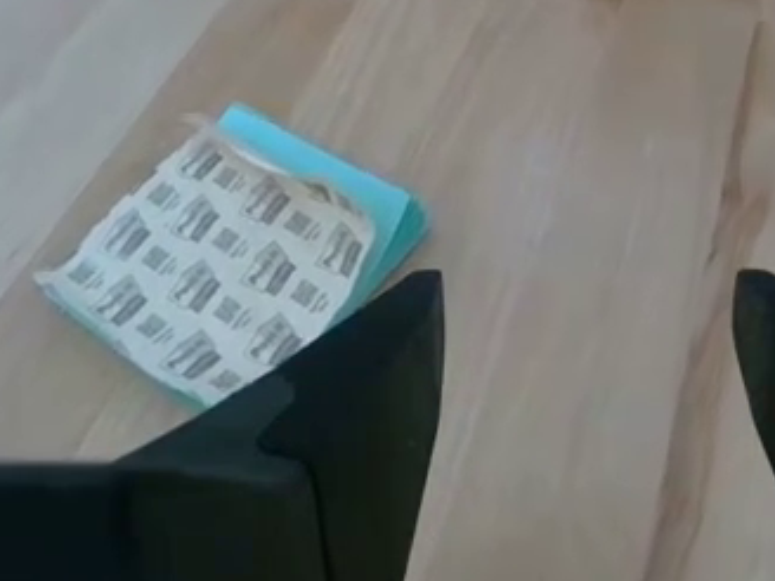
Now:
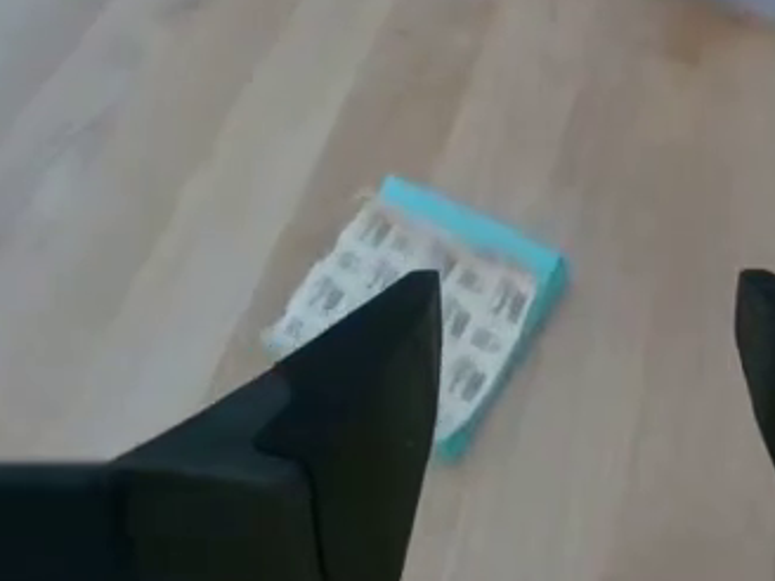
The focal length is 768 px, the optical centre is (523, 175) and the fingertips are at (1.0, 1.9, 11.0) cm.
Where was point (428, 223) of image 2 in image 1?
[265, 157]
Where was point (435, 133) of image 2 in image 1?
[302, 63]
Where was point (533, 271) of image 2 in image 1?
[375, 217]
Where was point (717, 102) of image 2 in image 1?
[639, 43]
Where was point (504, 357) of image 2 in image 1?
[329, 316]
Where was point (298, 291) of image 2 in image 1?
[96, 229]
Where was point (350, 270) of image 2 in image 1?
[164, 206]
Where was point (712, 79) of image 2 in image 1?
[635, 18]
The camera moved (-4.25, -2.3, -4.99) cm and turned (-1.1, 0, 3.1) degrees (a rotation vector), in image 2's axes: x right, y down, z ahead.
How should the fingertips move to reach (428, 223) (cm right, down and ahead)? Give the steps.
Match in image 1: (265, 157)
Lens distortion: small
With the camera's turn undone = (265, 157) rotated by (1.1, 0, -3.1) degrees = (264, 156)
Shift in x = 264 - 428 = -164 px
Pixels from centre = 264 - 523 = -259 px
Depth = (focal length * move right - pixels from centre * move ahead) / shift = (768 * (-4.25) - (-259) * (-4.99)) / (-164) = (-3264 - 1292.41) / (-164) = -4556.41 / (-164) = 27.8 cm
Right of the camera = (x - centre x) * depth / focal length = (428 - 523) * 27.8 / 768 = -3.4 cm
Down from the camera = (y - centre y) * depth / focal length = (223 - 175) * 27.8 / 768 = 1.7 cm
Offset = (right, down, depth) - fingertips = (-3.4, 1.7, 27.8) - (1.0, 1.9, 11.0) = (-4.4, -0.2, 16.8) cm
Is that point where the fingertips would close? no
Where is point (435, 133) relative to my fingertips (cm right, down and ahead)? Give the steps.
Match in image 1: (302, 63)
Lens distortion: small
With the camera's turn undone = (302, 63) rotated by (1.1, 0, -3.1) degrees = (295, 60)
Shift in x = 295 - 435 = -140 px
Pixels from centre = 295 - 523 = -228 px
Depth = (focal length * move right - pixels from centre * move ahead) / shift = (768 * (-4.25) - (-228) * (-4.99)) / (-140) = (-3264 - 1137.72) / (-140) = -4401.72 / (-140) = 31.4 cm
Right of the camera = (x - centre x) * depth / focal length = (435 - 523) * 31.4 / 768 = -3.6 cm
Down from the camera = (y - centre y) * depth / focal length = (133 - 175) * 31.4 / 768 = -1.7 cm
Offset = (right, down, depth) - fingertips = (-3.6, -1.7, 31.4) - (1.0, 1.9, 11.0) = (-4.6, -3.6, 20.4) cm
Is that point where the fingertips would close? no
